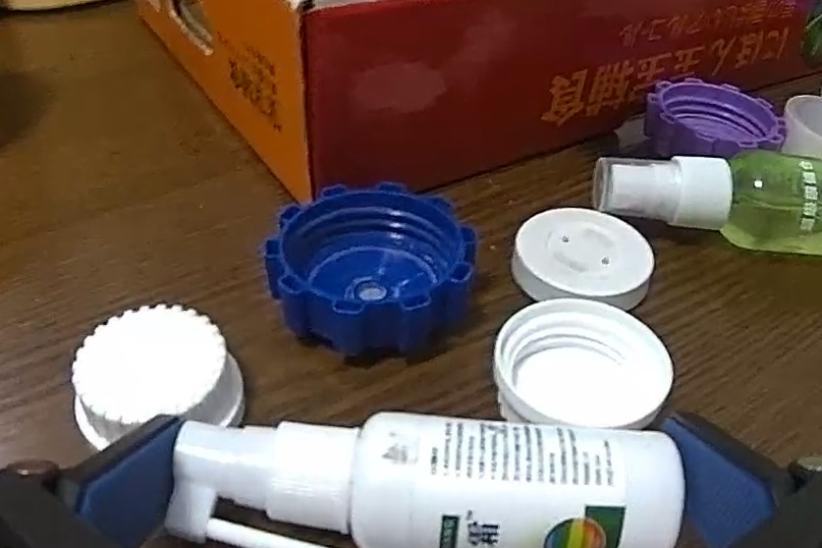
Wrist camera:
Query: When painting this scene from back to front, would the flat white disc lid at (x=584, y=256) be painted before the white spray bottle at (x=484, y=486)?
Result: yes
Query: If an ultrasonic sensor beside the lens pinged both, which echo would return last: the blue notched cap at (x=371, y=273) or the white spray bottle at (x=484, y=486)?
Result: the blue notched cap
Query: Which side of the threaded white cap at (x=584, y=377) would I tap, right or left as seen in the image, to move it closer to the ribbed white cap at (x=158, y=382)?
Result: right
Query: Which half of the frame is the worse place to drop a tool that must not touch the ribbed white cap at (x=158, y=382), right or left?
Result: left
